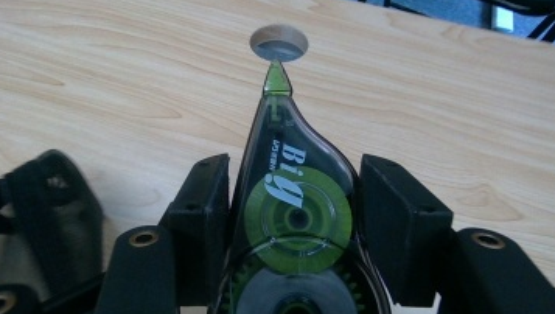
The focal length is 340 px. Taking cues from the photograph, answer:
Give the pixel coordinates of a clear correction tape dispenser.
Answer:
[293, 215]

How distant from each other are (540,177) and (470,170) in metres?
0.046

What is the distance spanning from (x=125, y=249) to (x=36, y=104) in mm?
234

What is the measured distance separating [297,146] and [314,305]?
3.9cm

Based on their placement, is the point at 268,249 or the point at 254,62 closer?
the point at 268,249

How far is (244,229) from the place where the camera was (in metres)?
0.080

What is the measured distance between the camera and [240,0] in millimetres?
322

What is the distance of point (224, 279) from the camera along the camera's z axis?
7.7 centimetres

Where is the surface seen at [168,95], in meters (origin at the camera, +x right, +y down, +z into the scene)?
(-0.081, -0.046, 0.249)

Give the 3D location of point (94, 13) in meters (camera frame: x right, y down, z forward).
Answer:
(-0.166, -0.130, 0.300)

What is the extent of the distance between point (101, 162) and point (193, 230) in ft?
0.568

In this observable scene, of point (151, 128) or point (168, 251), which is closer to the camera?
point (168, 251)

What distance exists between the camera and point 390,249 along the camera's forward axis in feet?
0.261

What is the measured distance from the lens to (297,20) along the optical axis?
0.309 meters

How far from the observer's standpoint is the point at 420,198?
3.02 inches

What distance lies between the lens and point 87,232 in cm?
14.3

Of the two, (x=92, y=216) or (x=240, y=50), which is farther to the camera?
(x=240, y=50)

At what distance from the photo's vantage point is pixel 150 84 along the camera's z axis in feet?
0.836
